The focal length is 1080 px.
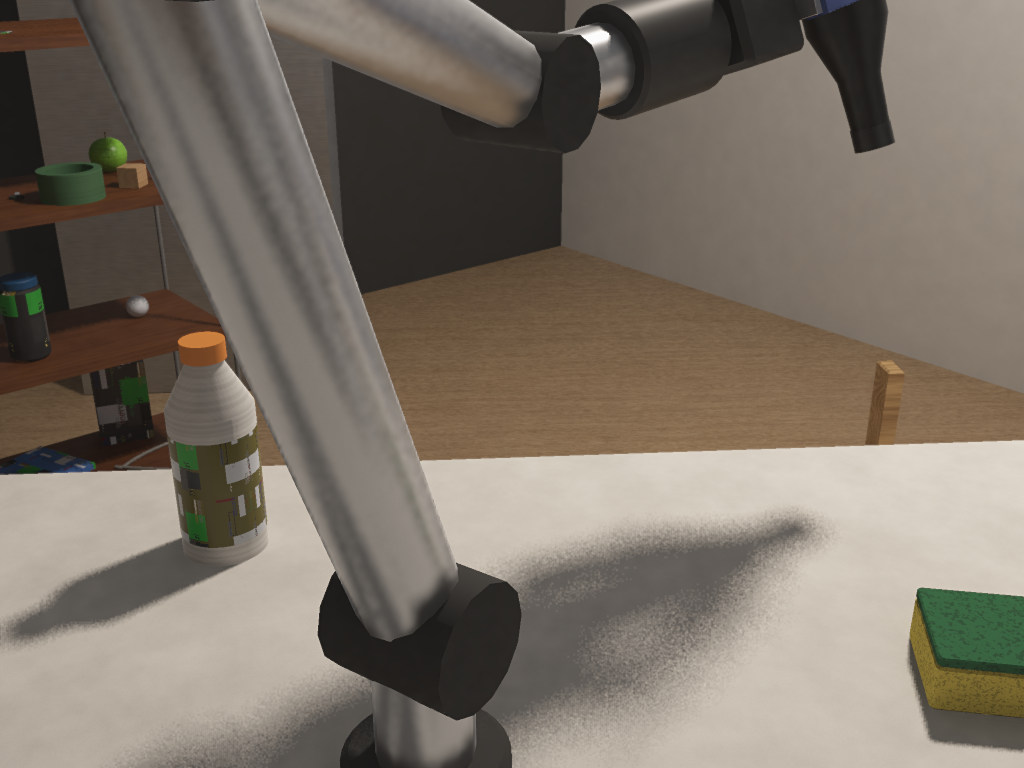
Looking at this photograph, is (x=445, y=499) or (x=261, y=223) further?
(x=445, y=499)

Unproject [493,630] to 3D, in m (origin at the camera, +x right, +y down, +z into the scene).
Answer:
(-0.008, 0.113, 0.496)

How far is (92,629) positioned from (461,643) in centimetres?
32.5

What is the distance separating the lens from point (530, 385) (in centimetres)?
304.4

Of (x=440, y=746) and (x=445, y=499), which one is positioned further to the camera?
(x=445, y=499)

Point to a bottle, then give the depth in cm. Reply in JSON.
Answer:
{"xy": [215, 457], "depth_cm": 71.9}

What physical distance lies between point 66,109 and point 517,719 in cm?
250.1

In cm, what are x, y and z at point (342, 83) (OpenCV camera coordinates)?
(-54.3, -96.2, 347.4)

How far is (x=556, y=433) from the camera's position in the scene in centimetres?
276.2

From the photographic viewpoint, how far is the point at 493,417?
285.1 centimetres

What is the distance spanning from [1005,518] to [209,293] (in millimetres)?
659

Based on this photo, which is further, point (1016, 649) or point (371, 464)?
point (1016, 649)

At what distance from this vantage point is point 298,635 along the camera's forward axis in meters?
0.680

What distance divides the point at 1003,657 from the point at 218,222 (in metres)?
0.493

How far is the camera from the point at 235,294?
1.168 feet

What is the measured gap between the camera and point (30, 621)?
69.4 cm

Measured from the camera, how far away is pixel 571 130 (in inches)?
24.40

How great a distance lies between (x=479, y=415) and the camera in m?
2.862
